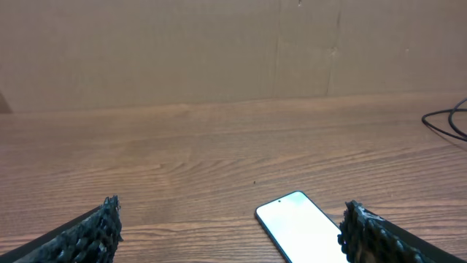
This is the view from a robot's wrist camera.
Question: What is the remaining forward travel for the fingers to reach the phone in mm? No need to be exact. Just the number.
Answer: 123

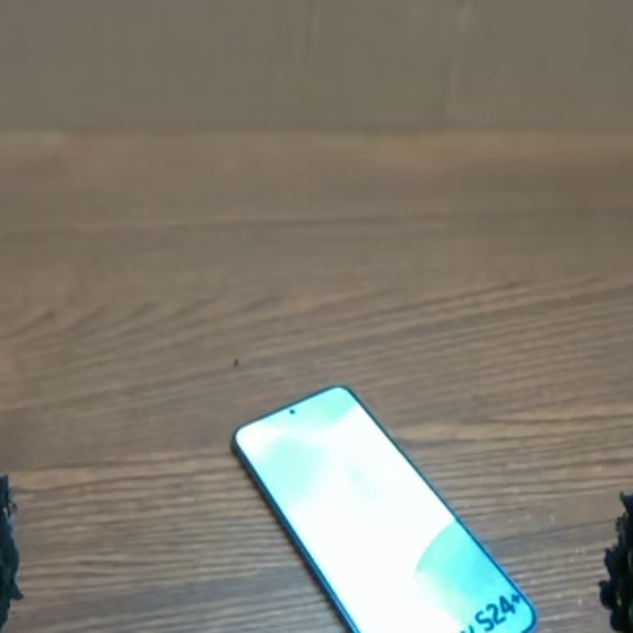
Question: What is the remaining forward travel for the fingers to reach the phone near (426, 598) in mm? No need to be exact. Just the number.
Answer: 124

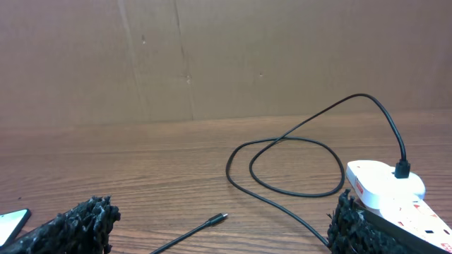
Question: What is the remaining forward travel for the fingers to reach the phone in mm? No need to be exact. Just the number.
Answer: 186

